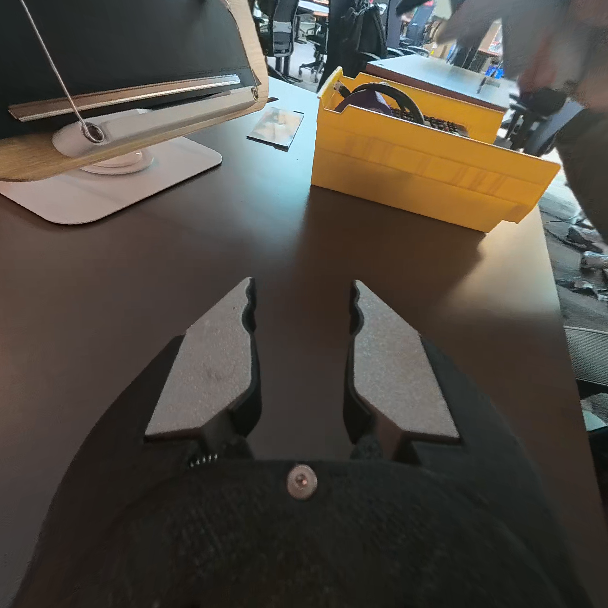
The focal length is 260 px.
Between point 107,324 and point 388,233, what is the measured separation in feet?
0.996

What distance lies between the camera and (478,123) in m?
0.422

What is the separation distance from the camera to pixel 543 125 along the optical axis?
5.348ft

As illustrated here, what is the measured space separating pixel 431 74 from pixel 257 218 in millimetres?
1896

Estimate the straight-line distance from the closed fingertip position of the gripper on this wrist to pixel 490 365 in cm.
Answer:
18.8

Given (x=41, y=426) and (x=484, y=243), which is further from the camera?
(x=484, y=243)

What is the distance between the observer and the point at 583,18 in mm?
165

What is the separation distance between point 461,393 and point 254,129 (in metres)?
0.525

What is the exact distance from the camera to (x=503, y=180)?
0.994ft

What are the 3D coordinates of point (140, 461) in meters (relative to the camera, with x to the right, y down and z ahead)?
(-0.036, 0.035, 0.056)

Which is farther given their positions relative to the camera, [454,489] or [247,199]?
[247,199]

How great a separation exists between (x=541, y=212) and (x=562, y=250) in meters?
0.604

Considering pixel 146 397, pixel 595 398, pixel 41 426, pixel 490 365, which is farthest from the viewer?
pixel 595 398

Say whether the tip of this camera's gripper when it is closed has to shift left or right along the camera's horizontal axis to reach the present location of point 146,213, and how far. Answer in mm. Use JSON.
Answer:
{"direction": "left", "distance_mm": 164}

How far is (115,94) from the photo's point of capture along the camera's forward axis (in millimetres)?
185

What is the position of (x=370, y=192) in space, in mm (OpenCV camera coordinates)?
(93, -155, 355)

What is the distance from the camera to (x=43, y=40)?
0.155m

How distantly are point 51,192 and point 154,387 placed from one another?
0.311m

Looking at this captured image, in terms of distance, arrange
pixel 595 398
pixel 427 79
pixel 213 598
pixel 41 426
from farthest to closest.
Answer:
pixel 427 79
pixel 595 398
pixel 41 426
pixel 213 598

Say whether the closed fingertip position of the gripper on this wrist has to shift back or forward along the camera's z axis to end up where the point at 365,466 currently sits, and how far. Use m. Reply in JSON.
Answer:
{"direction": "back", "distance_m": 0.101}

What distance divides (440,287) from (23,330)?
35.3 centimetres

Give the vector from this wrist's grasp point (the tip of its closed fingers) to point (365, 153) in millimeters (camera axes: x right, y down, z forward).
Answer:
(76, -172, 162)

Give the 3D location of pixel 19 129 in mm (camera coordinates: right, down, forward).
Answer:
(-166, -101, 148)

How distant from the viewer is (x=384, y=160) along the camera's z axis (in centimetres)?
31.7

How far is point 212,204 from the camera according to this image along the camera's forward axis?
296 mm

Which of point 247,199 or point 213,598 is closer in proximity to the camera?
point 213,598

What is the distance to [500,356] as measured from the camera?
0.230m
